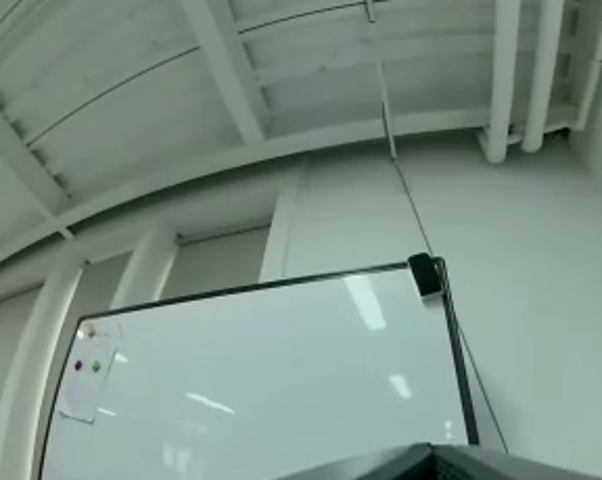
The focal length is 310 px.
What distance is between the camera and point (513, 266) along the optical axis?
0.947 meters

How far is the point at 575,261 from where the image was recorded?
2.803ft

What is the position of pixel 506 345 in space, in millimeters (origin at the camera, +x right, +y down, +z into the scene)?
(604, 314, 771)

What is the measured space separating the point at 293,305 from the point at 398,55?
1344 millimetres

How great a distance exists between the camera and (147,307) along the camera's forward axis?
978 mm

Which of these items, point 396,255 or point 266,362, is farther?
point 396,255

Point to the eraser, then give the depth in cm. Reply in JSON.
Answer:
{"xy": [427, 276], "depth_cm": 64.3}

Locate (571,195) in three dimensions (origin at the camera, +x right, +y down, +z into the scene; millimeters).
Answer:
(1160, -261, 1068)

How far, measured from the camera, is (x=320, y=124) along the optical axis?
5.846ft

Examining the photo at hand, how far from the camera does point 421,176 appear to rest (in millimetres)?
1452

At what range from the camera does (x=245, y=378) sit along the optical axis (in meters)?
0.690

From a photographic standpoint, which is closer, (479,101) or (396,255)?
(396,255)

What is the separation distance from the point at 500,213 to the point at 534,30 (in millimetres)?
985

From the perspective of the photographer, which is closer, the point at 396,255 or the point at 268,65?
the point at 396,255

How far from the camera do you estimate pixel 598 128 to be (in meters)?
0.999

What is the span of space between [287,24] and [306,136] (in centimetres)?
54.2

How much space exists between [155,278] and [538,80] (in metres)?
2.112

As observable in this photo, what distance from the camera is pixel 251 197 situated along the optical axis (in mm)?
1808
